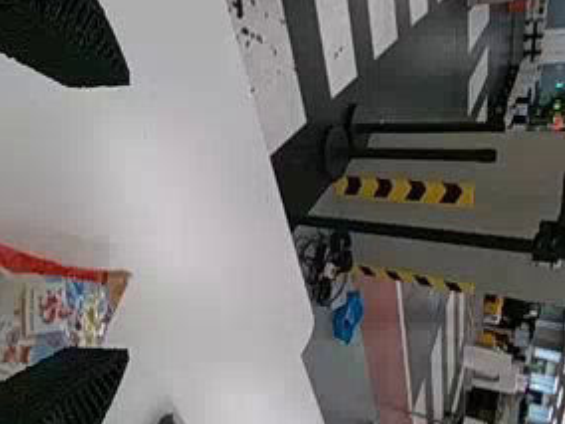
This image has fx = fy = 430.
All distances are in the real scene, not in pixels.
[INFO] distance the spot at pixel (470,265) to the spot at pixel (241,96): 2.23 meters
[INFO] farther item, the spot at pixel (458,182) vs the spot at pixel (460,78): The spot at pixel (460,78)
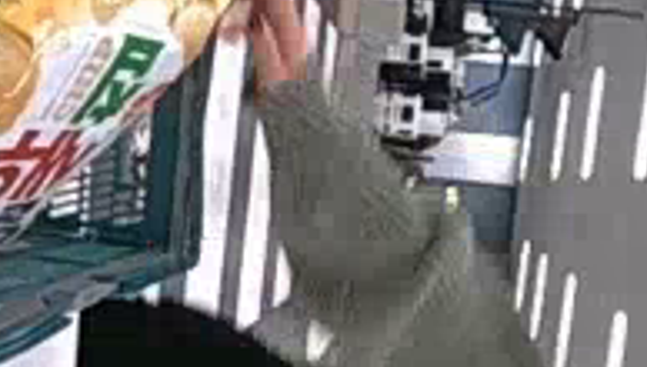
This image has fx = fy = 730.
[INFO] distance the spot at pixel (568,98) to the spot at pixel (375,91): 3.06 meters
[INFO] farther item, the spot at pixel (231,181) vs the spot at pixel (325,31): The spot at pixel (325,31)
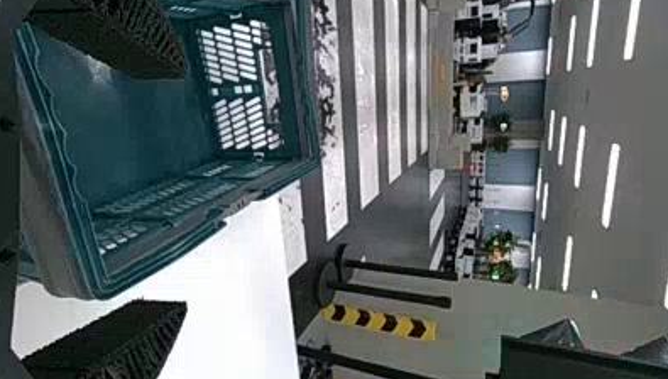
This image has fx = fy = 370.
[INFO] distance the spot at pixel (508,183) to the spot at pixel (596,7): 7.87 meters
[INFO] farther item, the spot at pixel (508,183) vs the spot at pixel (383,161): The spot at pixel (508,183)
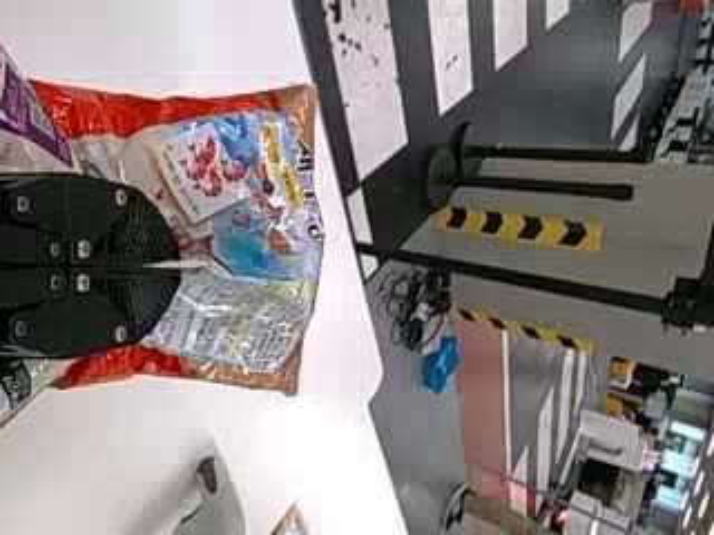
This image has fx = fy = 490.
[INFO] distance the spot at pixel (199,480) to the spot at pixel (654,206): 2.45 meters
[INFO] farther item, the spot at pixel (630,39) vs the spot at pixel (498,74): The spot at pixel (630,39)
